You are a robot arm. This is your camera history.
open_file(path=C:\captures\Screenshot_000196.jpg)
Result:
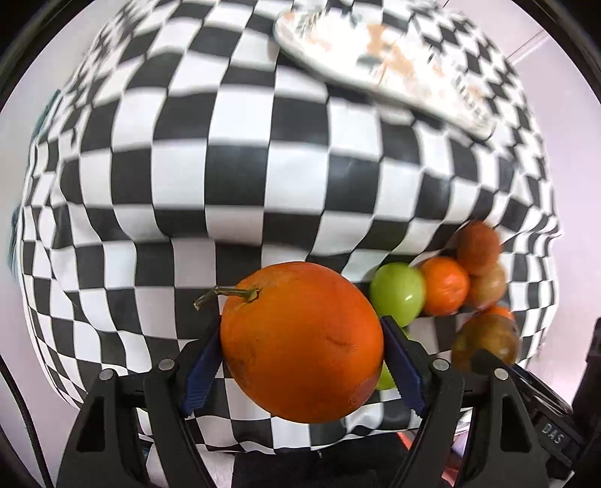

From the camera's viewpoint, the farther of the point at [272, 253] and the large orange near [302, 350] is the point at [272, 253].
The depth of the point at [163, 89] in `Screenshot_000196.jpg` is 10.8 centimetres.
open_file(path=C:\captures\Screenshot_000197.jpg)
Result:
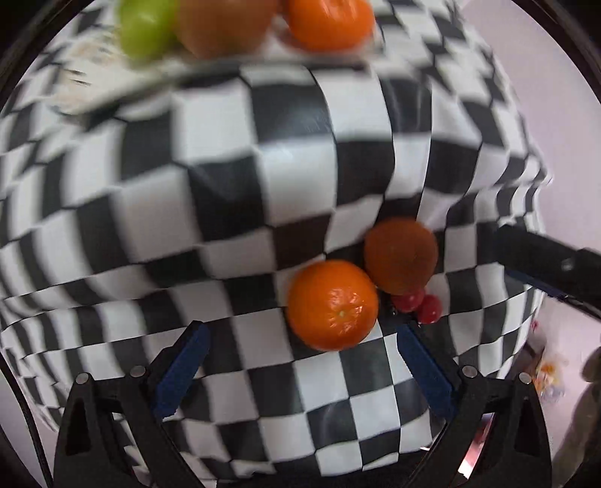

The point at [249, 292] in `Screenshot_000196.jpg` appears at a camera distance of 9.3 centimetres.
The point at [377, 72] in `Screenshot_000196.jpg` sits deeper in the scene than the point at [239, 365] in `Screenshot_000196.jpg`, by 5.8 centimetres.
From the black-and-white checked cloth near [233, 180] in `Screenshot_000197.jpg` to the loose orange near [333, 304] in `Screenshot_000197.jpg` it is 8.8 centimetres.
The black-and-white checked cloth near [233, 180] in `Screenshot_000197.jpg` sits 10.3 centimetres from the camera.
